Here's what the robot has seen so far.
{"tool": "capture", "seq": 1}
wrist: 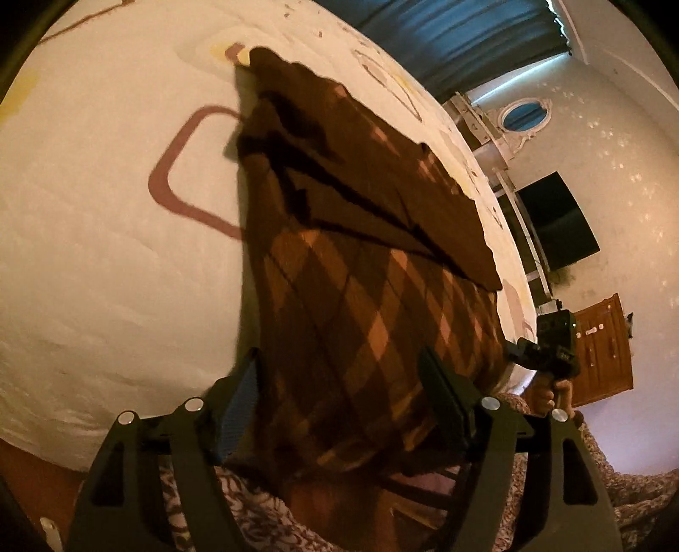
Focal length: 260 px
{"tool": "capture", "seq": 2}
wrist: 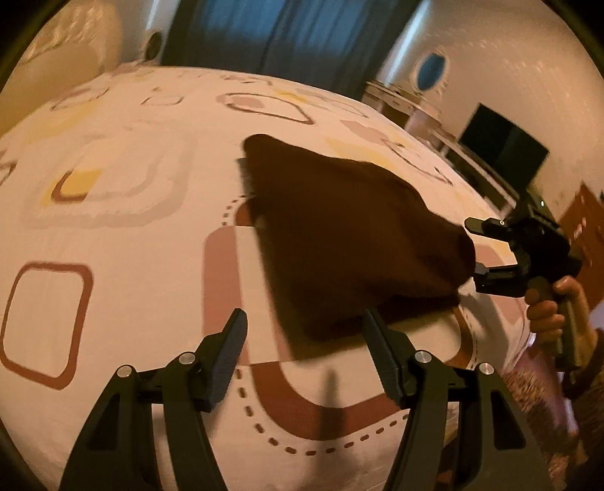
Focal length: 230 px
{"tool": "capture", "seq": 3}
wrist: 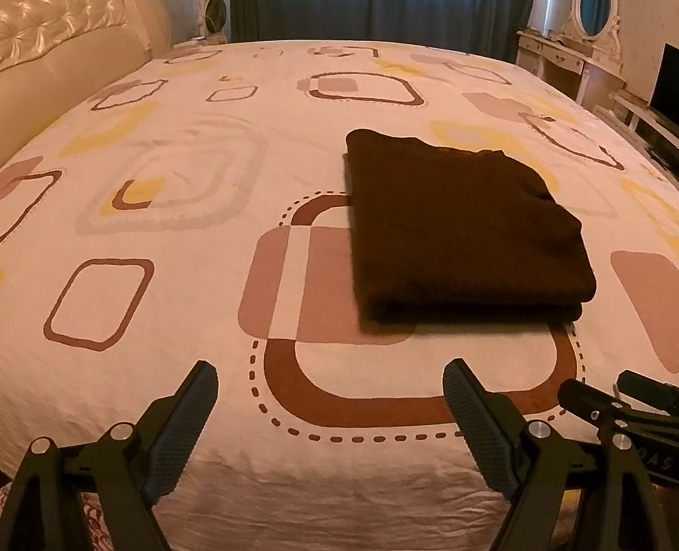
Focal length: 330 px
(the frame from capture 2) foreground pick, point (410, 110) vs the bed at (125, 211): the bed at (125, 211)
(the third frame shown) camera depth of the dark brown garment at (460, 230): 24.4 centimetres
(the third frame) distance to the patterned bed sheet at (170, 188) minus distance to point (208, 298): 11.1 centimetres
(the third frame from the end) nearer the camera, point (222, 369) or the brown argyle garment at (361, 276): point (222, 369)
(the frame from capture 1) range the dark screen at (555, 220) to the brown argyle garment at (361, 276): 239.1 centimetres
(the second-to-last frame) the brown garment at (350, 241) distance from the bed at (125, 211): 21.4 centimetres
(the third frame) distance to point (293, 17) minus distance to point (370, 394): 203.6 centimetres
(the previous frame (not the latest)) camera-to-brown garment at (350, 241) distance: 19.0 centimetres
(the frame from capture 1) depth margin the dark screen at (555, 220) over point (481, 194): 88.1 centimetres
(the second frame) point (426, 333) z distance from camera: 19.1 centimetres
